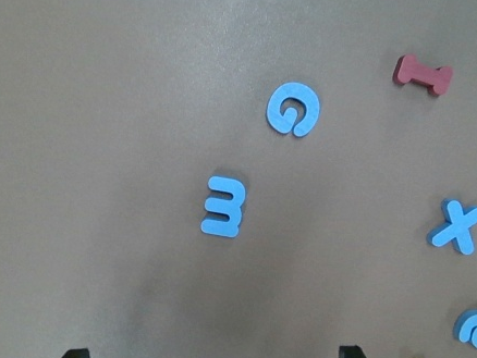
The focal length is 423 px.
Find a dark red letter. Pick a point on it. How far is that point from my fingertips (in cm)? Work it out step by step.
Where the fingertips would meet: at (215, 354), depth ~ 16.4 cm
Dark red letter: at (423, 76), depth ~ 25.0 cm
Ahead = object depth - fingertip depth = 25.0 - 16.4 = 8.6 cm
Right of the fingertips ~ 11.8 cm
Down from the fingertips ~ -13.4 cm
Straight-line distance = sqrt(ahead**2 + right**2 + down**2) = sqrt(8.6**2 + 11.8**2 + (-13.4)**2) = 19.8 cm
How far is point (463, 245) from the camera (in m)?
0.269
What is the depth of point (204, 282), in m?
0.276
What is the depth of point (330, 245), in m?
0.274
